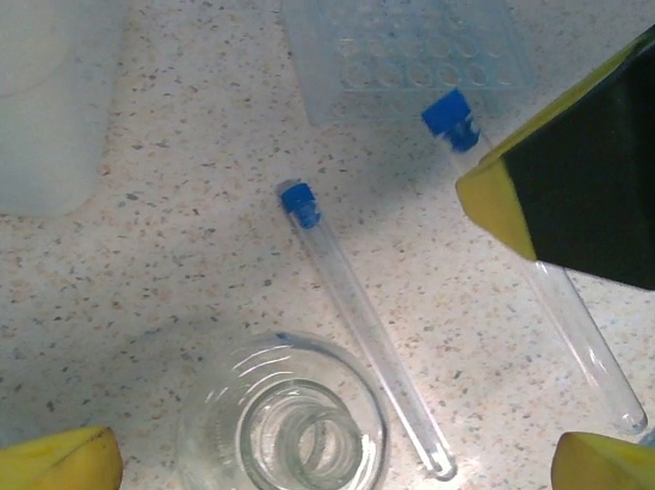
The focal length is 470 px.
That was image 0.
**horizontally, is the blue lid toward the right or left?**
right

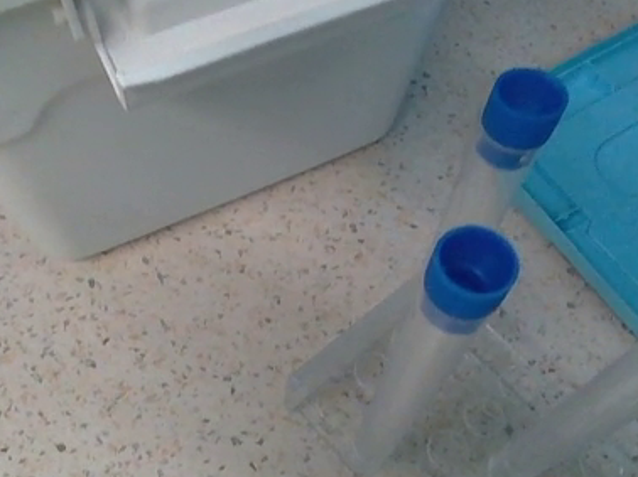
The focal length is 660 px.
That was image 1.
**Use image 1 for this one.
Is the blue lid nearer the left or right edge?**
right

